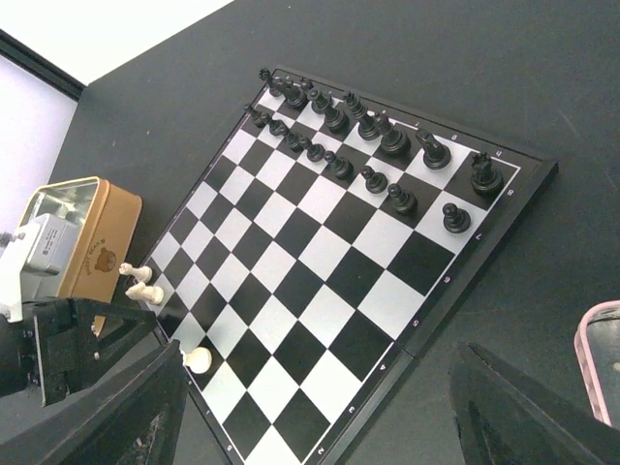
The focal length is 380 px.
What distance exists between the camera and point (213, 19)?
542mm

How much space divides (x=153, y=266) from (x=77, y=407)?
0.337 m

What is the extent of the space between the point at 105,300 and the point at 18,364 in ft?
0.566

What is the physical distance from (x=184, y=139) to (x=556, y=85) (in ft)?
1.252

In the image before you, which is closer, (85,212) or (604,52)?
(604,52)

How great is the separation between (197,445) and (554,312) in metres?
0.268

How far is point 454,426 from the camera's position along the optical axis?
0.682 ft

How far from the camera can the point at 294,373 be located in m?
0.254

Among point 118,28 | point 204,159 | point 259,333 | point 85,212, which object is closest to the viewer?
point 259,333

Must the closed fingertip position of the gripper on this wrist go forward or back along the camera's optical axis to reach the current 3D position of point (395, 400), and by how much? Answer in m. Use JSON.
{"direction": "forward", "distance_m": 0.133}

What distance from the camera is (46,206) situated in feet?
1.736

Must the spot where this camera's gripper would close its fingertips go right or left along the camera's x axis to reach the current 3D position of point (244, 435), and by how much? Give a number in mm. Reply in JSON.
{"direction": "left", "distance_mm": 45}

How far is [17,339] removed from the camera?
0.839ft

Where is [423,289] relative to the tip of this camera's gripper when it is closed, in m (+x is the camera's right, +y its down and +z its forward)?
(0.068, 0.000, 0.133)

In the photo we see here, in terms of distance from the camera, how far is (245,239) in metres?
0.323

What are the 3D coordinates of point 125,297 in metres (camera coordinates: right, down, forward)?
(-0.199, 0.071, 0.415)

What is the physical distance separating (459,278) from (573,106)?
132mm

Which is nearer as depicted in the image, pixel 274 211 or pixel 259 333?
pixel 259 333

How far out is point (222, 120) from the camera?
43.4 centimetres

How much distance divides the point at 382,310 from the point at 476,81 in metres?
0.182

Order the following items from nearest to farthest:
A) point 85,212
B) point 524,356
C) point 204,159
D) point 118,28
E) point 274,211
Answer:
point 524,356
point 274,211
point 204,159
point 85,212
point 118,28

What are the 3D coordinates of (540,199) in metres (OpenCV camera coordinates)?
(0.141, -0.021, 0.226)

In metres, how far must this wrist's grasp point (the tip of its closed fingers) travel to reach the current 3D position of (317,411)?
0.162

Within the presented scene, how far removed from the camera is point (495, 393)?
0.072 m

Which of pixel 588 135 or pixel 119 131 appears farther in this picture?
pixel 119 131

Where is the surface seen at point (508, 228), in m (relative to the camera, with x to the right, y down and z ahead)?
(0.116, -0.003, 0.217)

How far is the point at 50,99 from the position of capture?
2.436 ft
